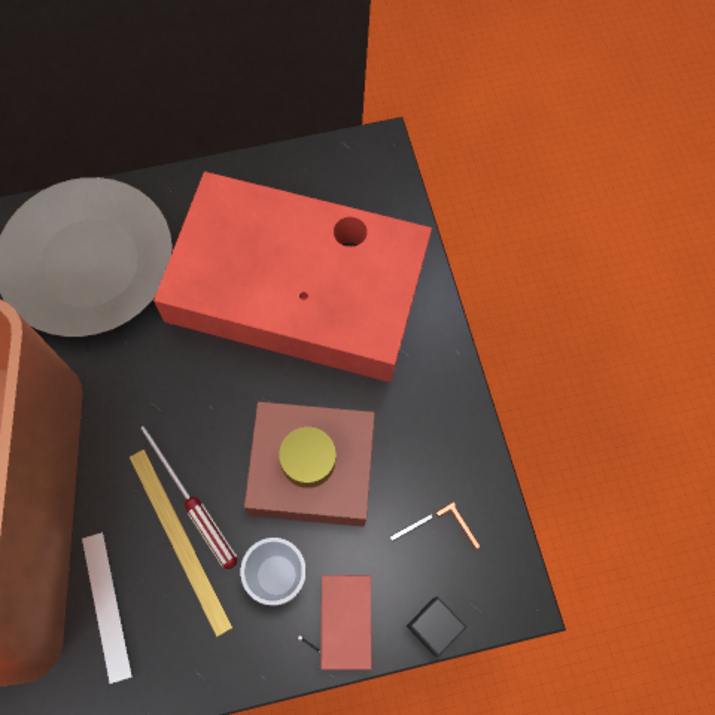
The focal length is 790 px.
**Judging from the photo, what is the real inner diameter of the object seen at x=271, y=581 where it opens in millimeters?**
45

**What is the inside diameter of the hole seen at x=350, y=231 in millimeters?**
31

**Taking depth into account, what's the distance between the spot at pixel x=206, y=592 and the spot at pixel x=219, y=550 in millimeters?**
36

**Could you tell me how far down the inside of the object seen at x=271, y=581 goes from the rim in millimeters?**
45

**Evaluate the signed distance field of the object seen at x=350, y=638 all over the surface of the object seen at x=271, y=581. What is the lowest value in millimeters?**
15

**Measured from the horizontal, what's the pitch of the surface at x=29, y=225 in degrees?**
29

